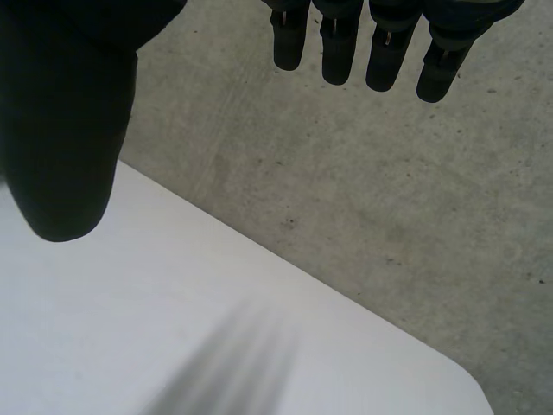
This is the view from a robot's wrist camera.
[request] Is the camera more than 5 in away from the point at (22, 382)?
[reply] yep
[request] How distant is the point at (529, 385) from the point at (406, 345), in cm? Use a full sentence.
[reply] The estimated distance from the point at (529, 385) to the point at (406, 345) is 24.0 cm.
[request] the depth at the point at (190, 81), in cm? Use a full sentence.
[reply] Measured from the camera, the point at (190, 81) is 69.2 cm away.
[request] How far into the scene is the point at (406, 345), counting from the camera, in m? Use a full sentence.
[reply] Measured from the camera, the point at (406, 345) is 0.605 m away.
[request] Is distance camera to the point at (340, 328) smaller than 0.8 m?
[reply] yep
